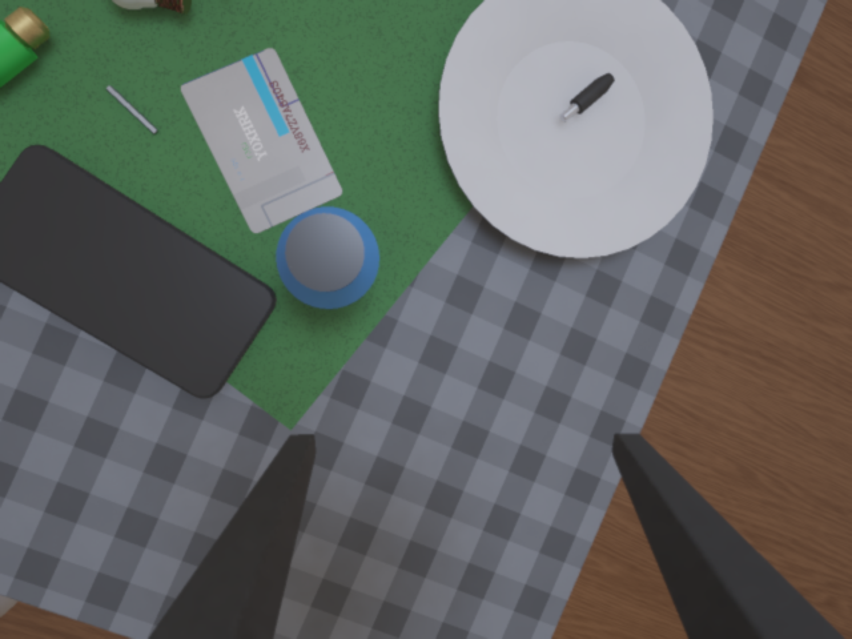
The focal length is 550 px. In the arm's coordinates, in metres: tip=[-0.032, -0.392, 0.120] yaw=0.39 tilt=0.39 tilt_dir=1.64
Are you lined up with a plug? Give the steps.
Plug: at (587, 96)
Going straight down, the gripper lands at: (399, 359)
Error right in the picture ≈ 0.104 m
Error up in the picture ≈ 0.146 m
Picture right, in the arm's axes = (cos(yaw), sin(yaw)) = (cos(0.39), sin(0.39)) = (0.925, 0.380)
Picture up, in the arm's axes = (-sin(yaw), cos(yaw)) = (-0.380, 0.925)
Move = error right * picture right + error up * picture up = 0.104 * (0.925, 0.380) + 0.146 * (-0.380, 0.925) = (0.041, 0.175) m
Goal = tip + move = (-0.032, -0.392) + (0.041, 0.175) = (0.009, -0.217) m
Distance to move = sqrt(0.041^2 + 0.175^2) = 0.180 m
Lined up (within 0.02 m)? 0.180 >= 0.02, so no
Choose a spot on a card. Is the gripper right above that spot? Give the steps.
Card: at (261, 140)
Going straight down, the gripper lands at: (399, 359)
Error right in the picture ≈ -0.074 m
Error up in the picture ≈ 0.120 m
Picture right, in the arm's axes = (cos(yaw), sin(yaw)) = (cos(0.39), sin(0.39)) = (0.925, 0.380)
Picture up, in the arm's axes = (-sin(yaw), cos(yaw)) = (-0.380, 0.925)
Move = error right * picture right + error up * picture up = -0.074 * (0.925, 0.380) + 0.120 * (-0.380, 0.925) = (-0.114, 0.083) m
Goal = tip + move = (-0.032, -0.392) + (-0.114, 0.083) = (-0.146, -0.309) m
Distance to move = sqrt((-0.114)^2 + 0.083^2) = 0.141 m
Lined up (within 0.02 m)? 0.141 >= 0.02, so no
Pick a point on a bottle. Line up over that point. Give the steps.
Bottle: at (328, 257)
Going straight down, the gripper lands at: (399, 359)
Error right in the picture ≈ -0.036 m
Error up in the picture ≈ 0.050 m
Picture right, in the arm's axes = (cos(yaw), sin(yaw)) = (cos(0.39), sin(0.39)) = (0.925, 0.380)
Picture up, in the arm's axes = (-sin(yaw), cos(yaw)) = (-0.380, 0.925)
Move = error right * picture right + error up * picture up = -0.036 * (0.925, 0.380) + 0.050 * (-0.380, 0.925) = (-0.052, 0.033) m
Goal = tip + move = (-0.032, -0.392) + (-0.052, 0.033) = (-0.084, -0.359) m
Distance to move = sqrt((-0.052)^2 + 0.033^2) = 0.062 m
Lined up before the move (within 0.02 m)? 0.062 >= 0.02, so no
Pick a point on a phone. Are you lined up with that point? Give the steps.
Phone: at (125, 273)
Going straight down, the gripper lands at: (399, 359)
Error right in the picture ≈ -0.143 m
Error up in the picture ≈ 0.048 m
Picture right, in the arm's axes = (cos(yaw), sin(yaw)) = (cos(0.39), sin(0.39)) = (0.925, 0.380)
Picture up, in the arm's axes = (-sin(yaw), cos(yaw)) = (-0.380, 0.925)
Move = error right * picture right + error up * picture up = -0.143 * (0.925, 0.380) + 0.048 * (-0.380, 0.925) = (-0.151, -0.010) m
Goal = tip + move = (-0.032, -0.392) + (-0.151, -0.010) = (-0.183, -0.402) m
Distance to move = sqrt((-0.151)^2 + (-0.010)^2) = 0.151 m
Lined up (within 0.02 m)? 0.151 >= 0.02, so no
